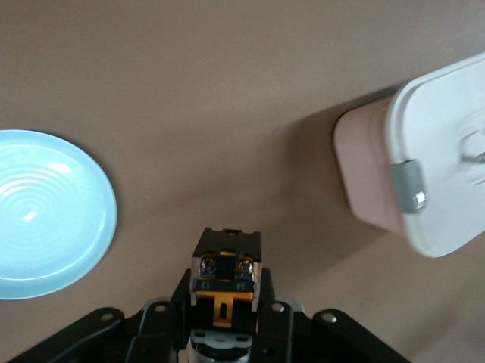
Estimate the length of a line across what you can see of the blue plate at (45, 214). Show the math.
Physical size ≈ 17.3 cm
Edges: (58, 138), (58, 290)
Apparent size = 290 − 138 = 152 px
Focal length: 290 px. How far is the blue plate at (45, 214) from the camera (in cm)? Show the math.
Depth = focal length × physical size ÷ apparent size = 290 × 17.3 ÷ 152 = 33.0 cm
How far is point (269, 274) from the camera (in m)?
0.15
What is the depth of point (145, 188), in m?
0.38
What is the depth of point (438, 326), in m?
0.64
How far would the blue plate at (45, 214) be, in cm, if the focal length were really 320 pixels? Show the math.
Depth = focal length × physical size ÷ apparent size = 320 × 17.3 ÷ 152 = 36.4 cm
